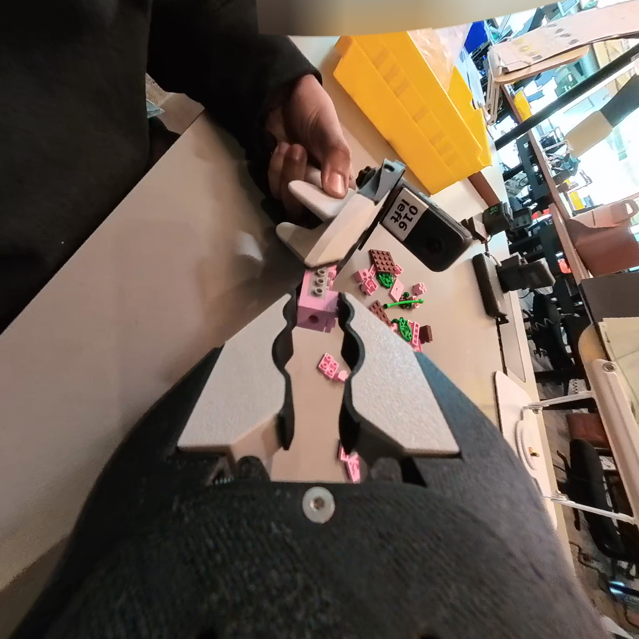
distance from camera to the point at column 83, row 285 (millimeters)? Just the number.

145

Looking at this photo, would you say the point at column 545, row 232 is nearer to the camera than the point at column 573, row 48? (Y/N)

N.

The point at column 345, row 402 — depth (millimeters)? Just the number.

76

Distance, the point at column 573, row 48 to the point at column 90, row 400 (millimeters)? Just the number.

1425

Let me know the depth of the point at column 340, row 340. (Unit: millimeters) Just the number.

255

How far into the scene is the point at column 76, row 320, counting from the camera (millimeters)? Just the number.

139

